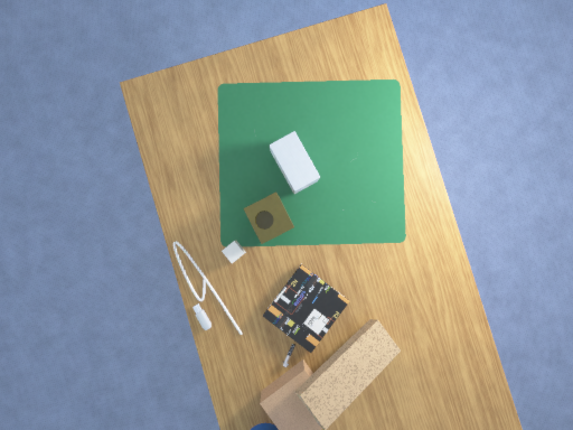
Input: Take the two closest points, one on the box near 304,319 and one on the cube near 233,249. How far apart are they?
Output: 10.1 centimeters
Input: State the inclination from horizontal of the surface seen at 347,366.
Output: 20 degrees
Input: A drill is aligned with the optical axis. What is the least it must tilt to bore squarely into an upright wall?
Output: 88 degrees
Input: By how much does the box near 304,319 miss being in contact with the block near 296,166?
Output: 13.9 centimeters
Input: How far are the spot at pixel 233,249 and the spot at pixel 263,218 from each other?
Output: 8.3 centimeters
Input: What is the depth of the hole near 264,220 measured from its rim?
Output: 1.6 centimeters
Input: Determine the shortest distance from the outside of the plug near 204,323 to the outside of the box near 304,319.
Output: 10.3 centimeters
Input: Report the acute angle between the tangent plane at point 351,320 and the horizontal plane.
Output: 0 degrees
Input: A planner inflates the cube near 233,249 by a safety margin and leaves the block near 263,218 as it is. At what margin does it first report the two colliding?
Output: 3.9 centimeters
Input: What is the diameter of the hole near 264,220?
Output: 3.4 centimeters
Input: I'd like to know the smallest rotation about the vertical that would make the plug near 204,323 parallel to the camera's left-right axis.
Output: 60 degrees
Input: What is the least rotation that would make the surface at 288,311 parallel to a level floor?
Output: 0 degrees
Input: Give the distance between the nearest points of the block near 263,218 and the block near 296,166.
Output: 3.0 centimeters
